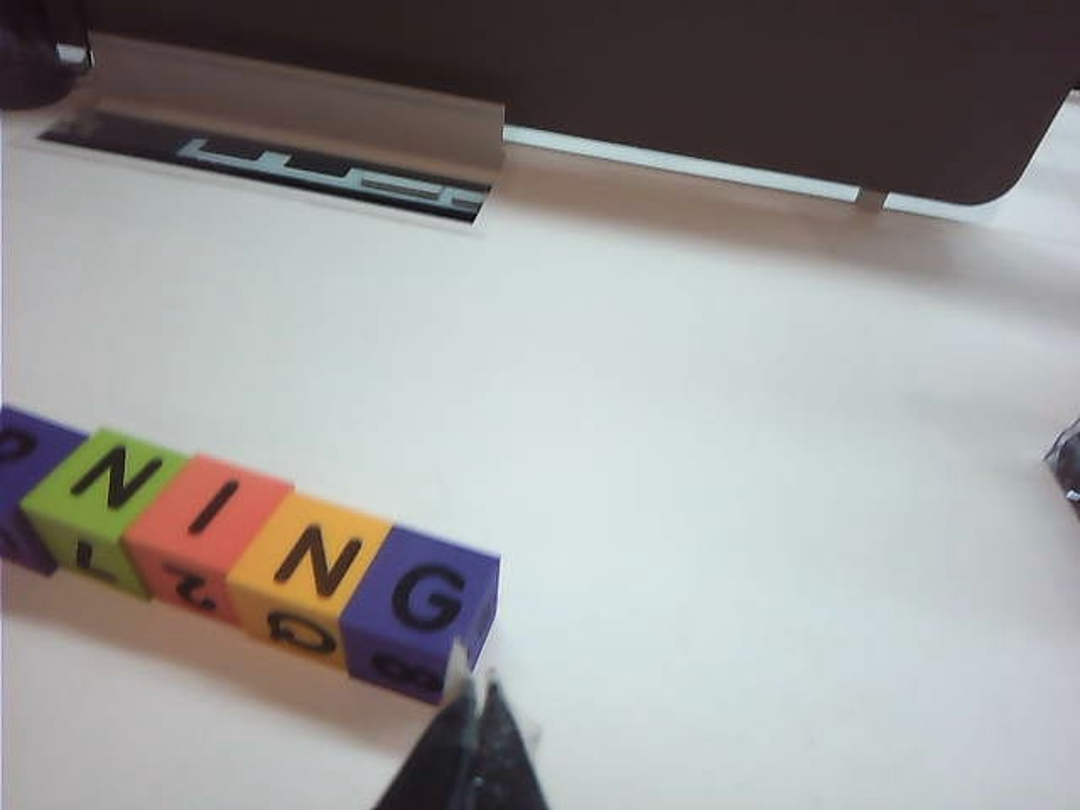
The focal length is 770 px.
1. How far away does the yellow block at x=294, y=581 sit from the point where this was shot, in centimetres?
31.2 centimetres
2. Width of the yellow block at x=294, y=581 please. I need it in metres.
0.050 metres
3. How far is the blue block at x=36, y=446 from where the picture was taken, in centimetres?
35.0 centimetres
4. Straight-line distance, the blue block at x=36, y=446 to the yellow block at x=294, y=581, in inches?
5.7 inches
